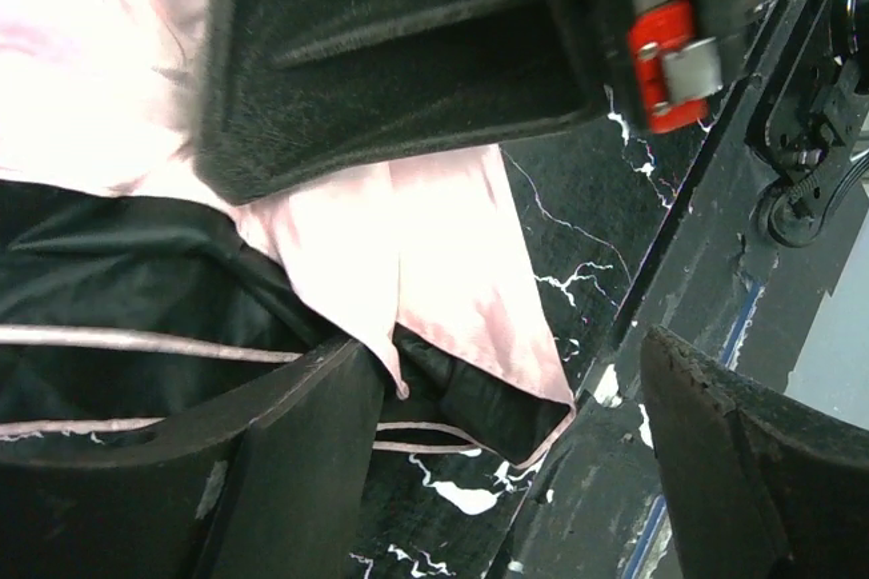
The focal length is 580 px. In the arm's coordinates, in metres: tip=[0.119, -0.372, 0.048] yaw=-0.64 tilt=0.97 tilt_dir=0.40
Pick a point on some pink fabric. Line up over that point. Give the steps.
Pink fabric: at (83, 8)
Where the gripper would land: (473, 325)
Gap right in the picture ≈ -0.085 m
Gap up in the picture ≈ 0.070 m
Picture right, in the arm's axes = (cos(yaw), sin(yaw)) = (cos(-0.64), sin(-0.64)) = (0.802, -0.597)
Picture up, in the arm's axes = (-sin(yaw), cos(yaw)) = (0.597, 0.802)
Move = gap right × picture right + gap up × picture up = -0.085 × (0.802, -0.597) + 0.070 × (0.597, 0.802) = (-0.026, 0.107) m
Target = tip + move = (0.119, -0.372) + (-0.026, 0.107) = (0.093, -0.265) m
Distance to move = √((-0.026)² + 0.107²) = 0.110 m
Lined up already (within 0.02 m)? 0.110 ≥ 0.02, so no
